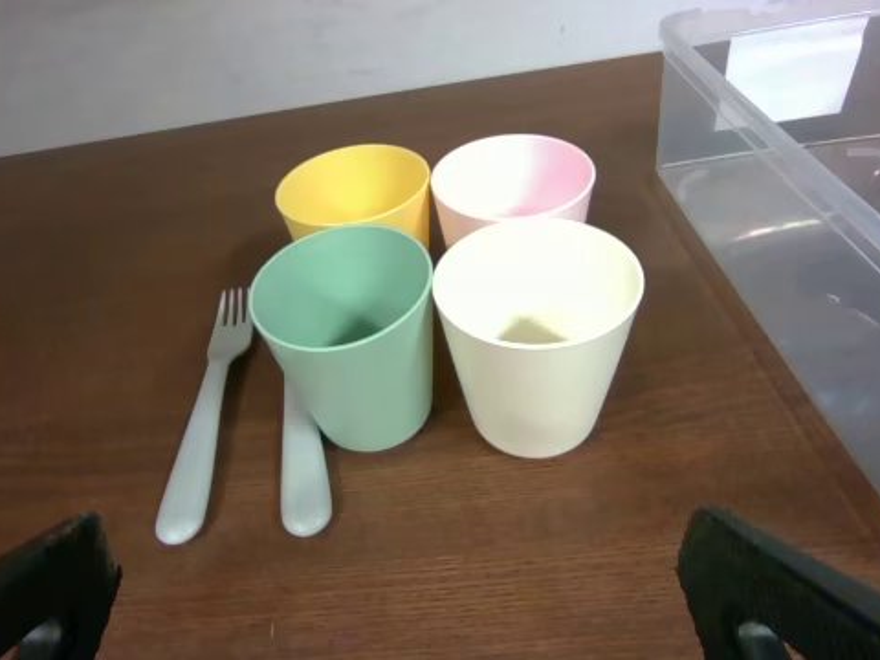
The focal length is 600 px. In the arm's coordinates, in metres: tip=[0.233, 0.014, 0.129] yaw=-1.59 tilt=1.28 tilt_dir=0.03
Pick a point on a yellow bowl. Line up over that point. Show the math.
Yellow bowl: pixel (362, 184)
Going straight down, the gripper lands: below the image
Error right in the image ≈ -0.036 m
Error up in the image ≈ 0.250 m
Image right, in the arm's axes = (cos(yaw), sin(yaw)) = (cos(-1.59), sin(-1.59)) = (-0.019, -1.000)
Image up, in the arm's axes = (-sin(yaw), cos(yaw)) = (1.000, -0.019)
Move = error right * image right + error up * image up = -0.036 * (-0.019, -1.000) + 0.250 * (1.000, -0.019) = (0.251, 0.031) m
Target = tip + move = (0.233, 0.014) + (0.251, 0.031) = (0.484, 0.045) m
Length of the move = sqrt(0.251^2 + 0.031^2) = 0.253 m
Lined up already (within 0.02 m)? 0.253 >= 0.02, so no
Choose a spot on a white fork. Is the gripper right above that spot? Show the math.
White fork: pixel (187, 488)
Going straight down, the gripper lands: below the image
Error right in the image ≈ -0.119 m
Error up in the image ≈ 0.102 m
Image right, in the arm's axes = (cos(yaw), sin(yaw)) = (cos(-1.59), sin(-1.59)) = (-0.019, -1.000)
Image up, in the arm's axes = (-sin(yaw), cos(yaw)) = (1.000, -0.019)
Move = error right * image right + error up * image up = -0.119 * (-0.019, -1.000) + 0.102 * (1.000, -0.019) = (0.104, 0.117) m
Target = tip + move = (0.233, 0.014) + (0.104, 0.117) = (0.337, 0.131) m
Length of the move = sqrt(0.104^2 + 0.117^2) = 0.157 m
Lined up (within 0.02 m)? 0.157 >= 0.02, so no
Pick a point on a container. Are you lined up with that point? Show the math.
Container: pixel (824, 127)
Going straight down, the gripper lands: below the image
Error right in the image ≈ 0.266 m
Error up in the image ≈ 0.339 m
Image right, in the arm's axes = (cos(yaw), sin(yaw)) = (cos(-1.59), sin(-1.59)) = (-0.019, -1.000)
Image up, in the arm's axes = (-sin(yaw), cos(yaw)) = (1.000, -0.019)
Move = error right * image right + error up * image up = 0.266 * (-0.019, -1.000) + 0.339 * (1.000, -0.019) = (0.334, -0.272) m
Target = tip + move = (0.233, 0.014) + (0.334, -0.272) = (0.567, -0.258) m
Length of the move = sqrt(0.334^2 + (-0.272)^2) = 0.431 m
Lined up (within 0.02 m)? 0.431 >= 0.02, so no
